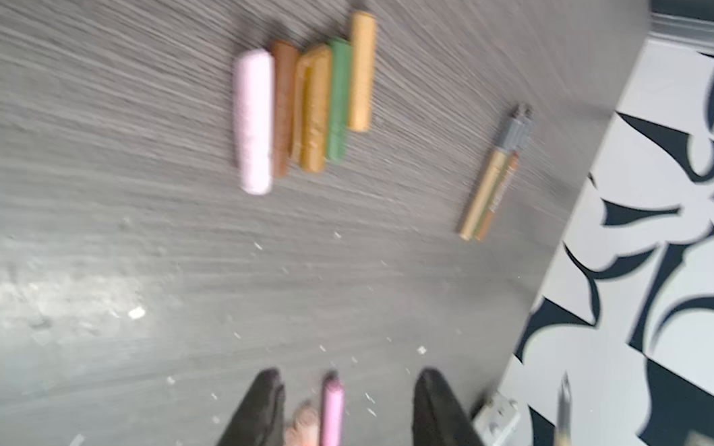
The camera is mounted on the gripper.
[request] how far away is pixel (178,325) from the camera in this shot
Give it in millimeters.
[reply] 219 mm
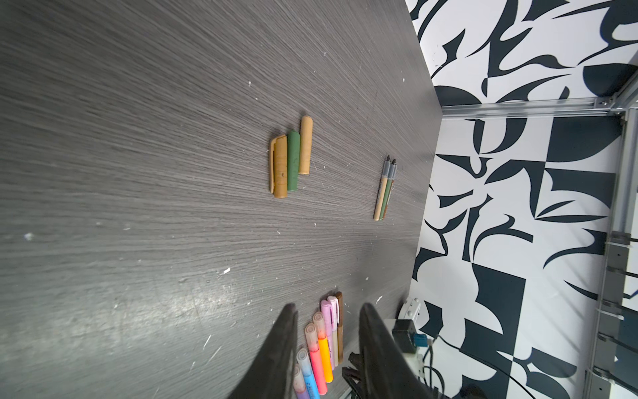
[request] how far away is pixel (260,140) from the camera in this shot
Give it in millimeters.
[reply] 209 mm
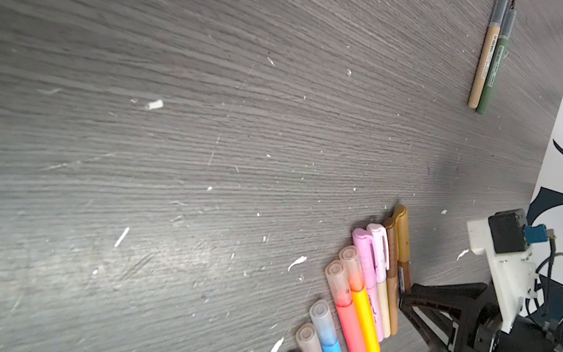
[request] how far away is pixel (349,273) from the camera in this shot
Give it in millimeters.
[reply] 276 mm
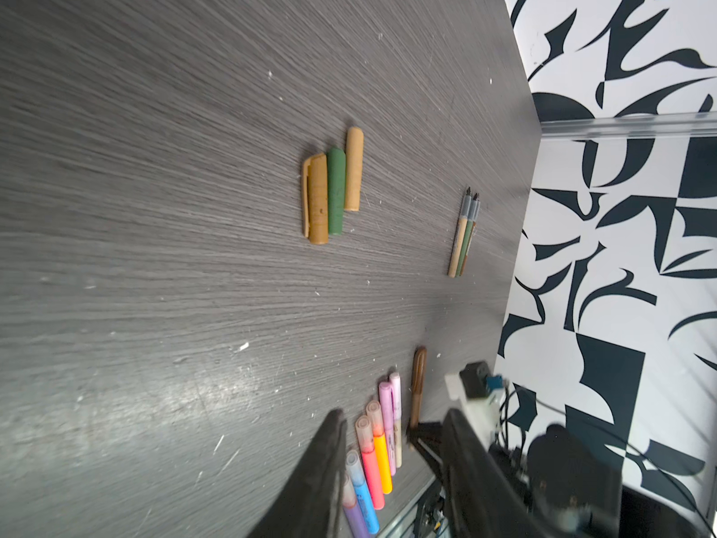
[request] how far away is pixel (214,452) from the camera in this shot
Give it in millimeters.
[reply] 204 mm
